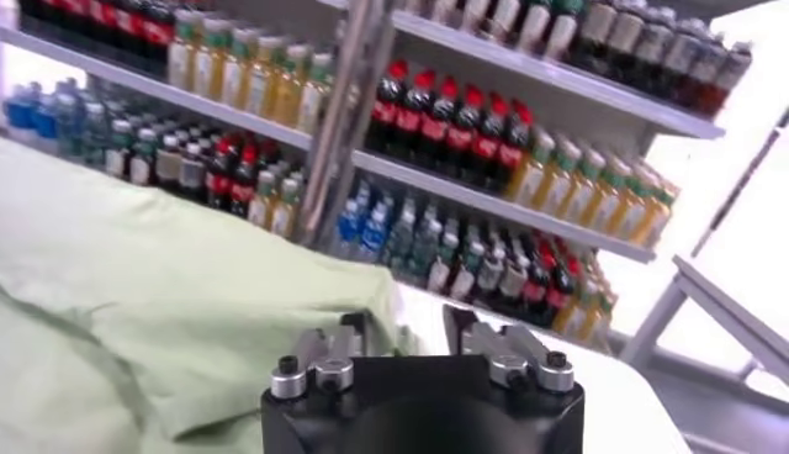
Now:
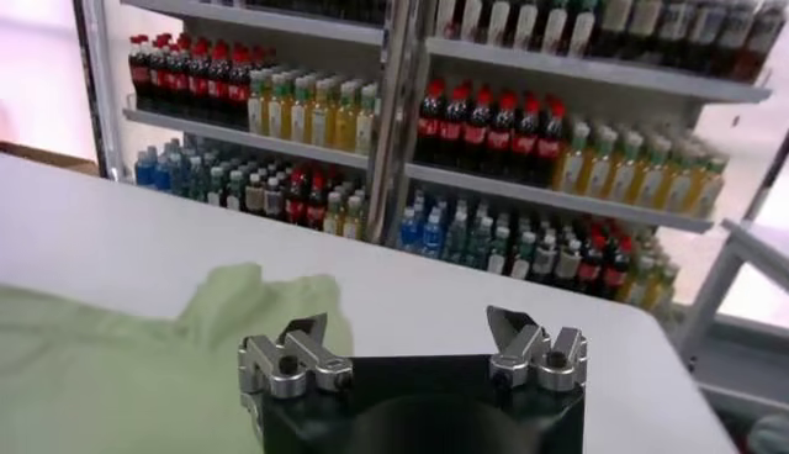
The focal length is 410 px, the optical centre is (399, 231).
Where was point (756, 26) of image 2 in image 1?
[728, 63]
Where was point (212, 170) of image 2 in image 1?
[116, 124]
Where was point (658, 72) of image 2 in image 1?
[628, 92]
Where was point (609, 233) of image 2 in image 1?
[557, 253]
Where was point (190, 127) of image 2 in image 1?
[91, 66]
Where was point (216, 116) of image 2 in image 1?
[127, 58]
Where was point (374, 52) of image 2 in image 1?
[331, 16]
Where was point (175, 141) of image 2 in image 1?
[71, 81]
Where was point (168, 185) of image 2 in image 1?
[54, 134]
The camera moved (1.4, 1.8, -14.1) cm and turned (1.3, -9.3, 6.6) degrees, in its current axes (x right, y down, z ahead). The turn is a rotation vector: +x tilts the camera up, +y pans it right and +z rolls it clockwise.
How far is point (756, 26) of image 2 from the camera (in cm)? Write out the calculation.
Match in image 1: (728, 63)
Lens distortion: small
Corrected for the turn = (728, 63) rotated by (-1.3, 9.3, -6.6) degrees = (824, 2)
Parallax in x = 824 - 756 = 68 px
Pixels from centre = 824 - 399 = 425 px
Depth = (focal length * move right - pixels from centre * move ahead) / parallax = (410 * 1.4 - 425 * (-14.1)) / 68 = (574 - (-5992.5)) / 68 = 6566.5 / 68 = 96.6 cm
